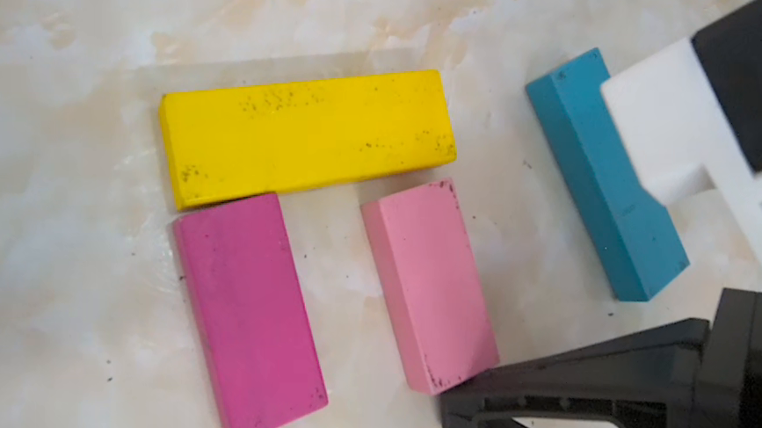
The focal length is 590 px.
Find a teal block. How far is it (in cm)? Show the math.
Position in the image: (602, 185)
Endpoints: (561, 67), (657, 292)
Span in pixels = √((657 − 561)² + (292 − 67)²) = 245 px
Real span ≈ 8.8 cm
Depth = focal length × real span ÷ span in pixels = 590 × 8.8 ÷ 245 = 21.2 cm
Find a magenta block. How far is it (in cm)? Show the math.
Position in the image: (250, 315)
Endpoints: (223, 205), (279, 426)
Span in pixels = √((279 − 223)² + (426 − 205)²) = 228 px
Real span ≈ 5.9 cm
Depth = focal length × real span ÷ span in pixels = 590 × 5.9 ÷ 228 = 15.3 cm
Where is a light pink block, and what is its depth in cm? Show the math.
Position in the image: (428, 284)
Endpoints: (405, 190), (458, 383)
Span in pixels = √((458 − 405)² + (383 − 190)²) = 200 px
Real span ≈ 5.9 cm
Depth = focal length × real span ÷ span in pixels = 590 × 5.9 ÷ 200 = 17.4 cm
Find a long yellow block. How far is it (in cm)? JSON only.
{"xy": [307, 136], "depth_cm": 17.3}
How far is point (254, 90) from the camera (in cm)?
16.9
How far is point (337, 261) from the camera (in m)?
0.19
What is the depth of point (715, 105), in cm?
10.9
